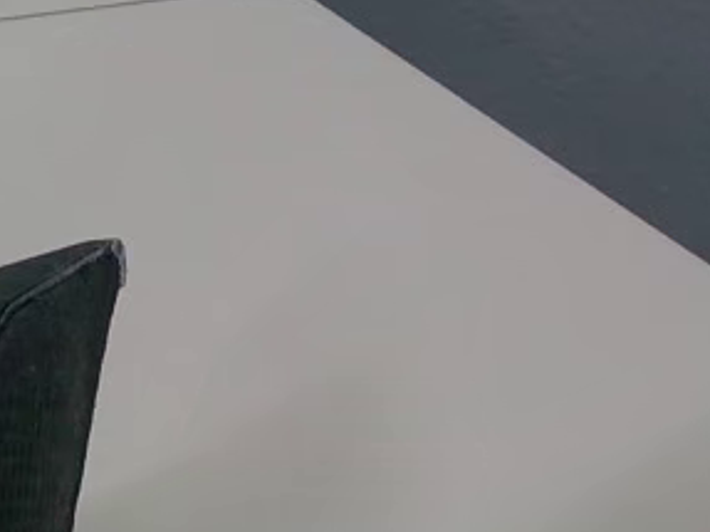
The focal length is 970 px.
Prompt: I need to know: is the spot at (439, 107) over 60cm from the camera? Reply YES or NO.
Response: NO

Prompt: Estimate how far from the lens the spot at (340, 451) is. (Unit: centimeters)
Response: That's 15.2cm.

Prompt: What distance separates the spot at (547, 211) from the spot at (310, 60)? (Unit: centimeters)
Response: ~8.9cm

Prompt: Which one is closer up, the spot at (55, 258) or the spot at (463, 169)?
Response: The spot at (55, 258) is closer.

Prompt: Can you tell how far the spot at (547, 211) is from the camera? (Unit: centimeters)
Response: Somewhere near 23.2cm.

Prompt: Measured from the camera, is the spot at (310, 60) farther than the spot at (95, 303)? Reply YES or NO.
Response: YES

